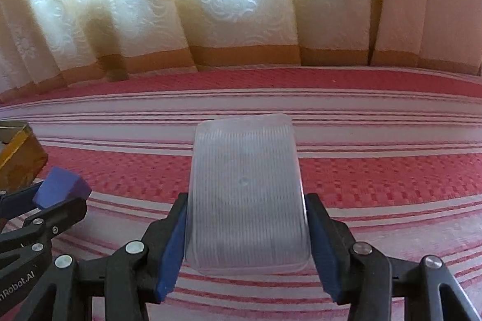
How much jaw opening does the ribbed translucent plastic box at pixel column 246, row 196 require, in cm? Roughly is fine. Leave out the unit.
5
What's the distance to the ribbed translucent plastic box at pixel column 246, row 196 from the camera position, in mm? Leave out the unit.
107
